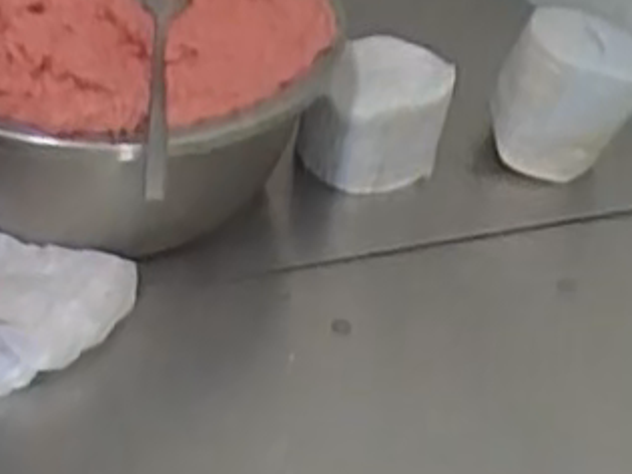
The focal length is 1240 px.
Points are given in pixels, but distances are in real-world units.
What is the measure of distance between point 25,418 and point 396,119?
0.987 ft

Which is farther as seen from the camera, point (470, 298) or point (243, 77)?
point (470, 298)

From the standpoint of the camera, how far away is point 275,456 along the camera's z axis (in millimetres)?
635

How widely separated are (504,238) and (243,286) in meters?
0.175

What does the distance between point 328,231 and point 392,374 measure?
5.43 inches

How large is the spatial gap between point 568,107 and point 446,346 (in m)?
0.188

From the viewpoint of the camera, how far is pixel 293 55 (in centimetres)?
71.5

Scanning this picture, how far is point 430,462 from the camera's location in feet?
2.150

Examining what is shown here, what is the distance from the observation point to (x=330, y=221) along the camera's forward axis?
0.812 metres

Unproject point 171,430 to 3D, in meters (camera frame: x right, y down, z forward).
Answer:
(-0.075, 0.101, 0.642)

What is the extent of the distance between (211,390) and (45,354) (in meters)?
0.091

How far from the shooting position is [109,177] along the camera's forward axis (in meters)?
0.633

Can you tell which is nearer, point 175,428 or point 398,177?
point 175,428

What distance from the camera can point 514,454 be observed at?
26.73 inches

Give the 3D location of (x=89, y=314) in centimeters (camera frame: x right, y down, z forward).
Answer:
(-12.1, 4.1, 65.4)

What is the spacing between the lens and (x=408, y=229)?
793 mm

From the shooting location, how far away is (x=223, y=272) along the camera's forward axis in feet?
2.479

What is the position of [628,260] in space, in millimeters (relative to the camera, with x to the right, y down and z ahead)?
(191, 14, 793)

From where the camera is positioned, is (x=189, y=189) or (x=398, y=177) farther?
(x=398, y=177)

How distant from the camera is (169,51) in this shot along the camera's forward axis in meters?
0.684

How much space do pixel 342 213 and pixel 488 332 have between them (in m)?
0.128
